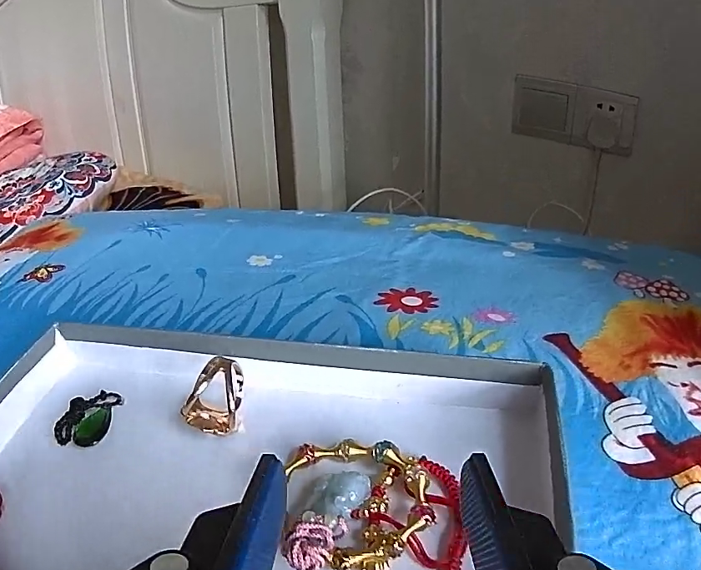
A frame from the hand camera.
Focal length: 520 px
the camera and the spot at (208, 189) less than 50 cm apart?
nope
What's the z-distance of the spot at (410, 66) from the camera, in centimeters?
about 72.8 cm
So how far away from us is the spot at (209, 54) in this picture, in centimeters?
about 81.4 cm
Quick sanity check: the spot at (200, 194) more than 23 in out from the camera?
yep
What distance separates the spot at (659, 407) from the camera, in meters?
about 0.245 m
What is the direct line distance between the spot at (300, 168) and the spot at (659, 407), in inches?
about 26.7 in
